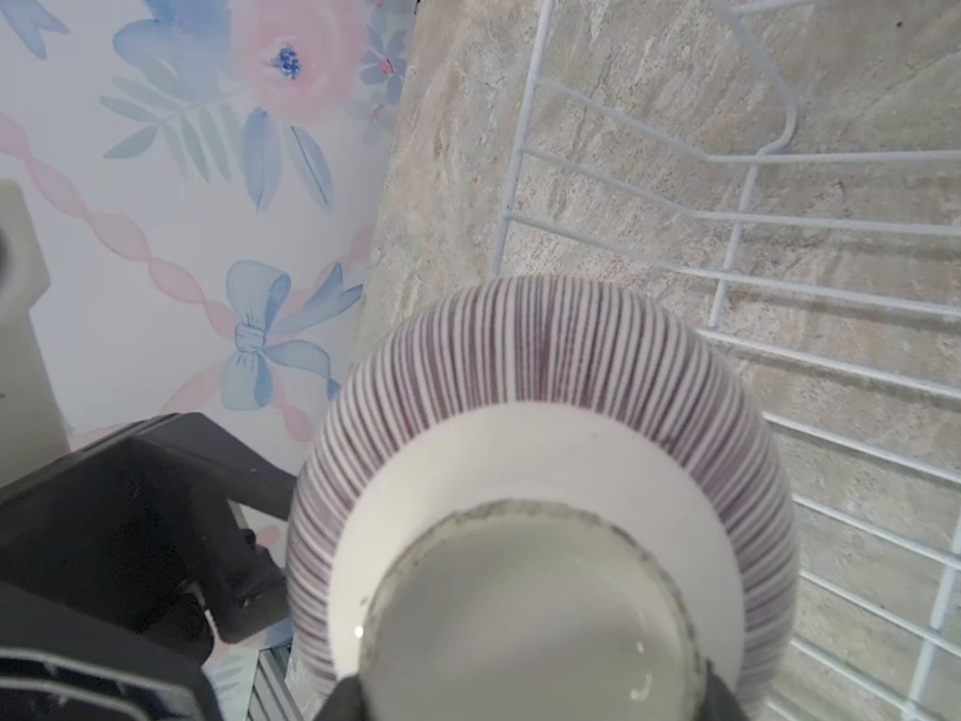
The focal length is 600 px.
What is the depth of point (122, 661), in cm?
10.7
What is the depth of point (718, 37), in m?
0.317
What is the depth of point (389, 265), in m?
0.561
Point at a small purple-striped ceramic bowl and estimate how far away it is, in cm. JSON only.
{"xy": [546, 524], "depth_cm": 8.4}
